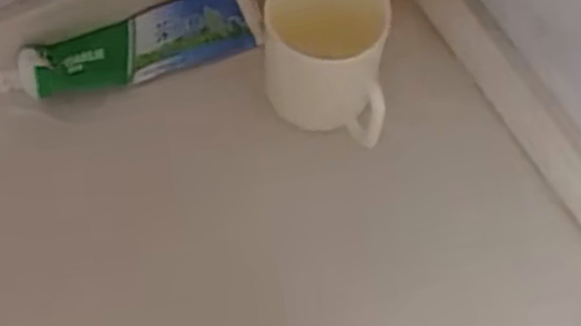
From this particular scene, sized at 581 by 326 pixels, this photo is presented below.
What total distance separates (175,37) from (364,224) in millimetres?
191

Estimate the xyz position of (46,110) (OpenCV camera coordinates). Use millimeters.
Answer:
(-170, -37, 598)

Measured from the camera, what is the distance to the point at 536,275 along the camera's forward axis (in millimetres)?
583

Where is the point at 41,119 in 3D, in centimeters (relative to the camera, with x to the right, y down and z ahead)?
(-17.3, -3.0, 59.9)

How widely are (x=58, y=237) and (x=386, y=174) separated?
23.3cm

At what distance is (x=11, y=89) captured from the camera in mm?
592

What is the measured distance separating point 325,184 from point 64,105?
0.189 m

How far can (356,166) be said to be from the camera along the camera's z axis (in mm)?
607

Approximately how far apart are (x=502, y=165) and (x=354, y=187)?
0.101m

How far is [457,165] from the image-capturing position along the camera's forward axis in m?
0.601

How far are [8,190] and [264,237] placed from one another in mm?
182

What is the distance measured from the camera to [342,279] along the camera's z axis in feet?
1.986

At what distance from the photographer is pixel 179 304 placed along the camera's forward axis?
0.609 metres

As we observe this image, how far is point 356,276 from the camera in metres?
0.605

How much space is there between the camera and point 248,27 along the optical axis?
2.093 ft

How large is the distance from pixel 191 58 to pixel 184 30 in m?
0.021

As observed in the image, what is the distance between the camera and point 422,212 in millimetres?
603

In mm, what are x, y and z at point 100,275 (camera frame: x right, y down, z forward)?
(-133, 79, 608)
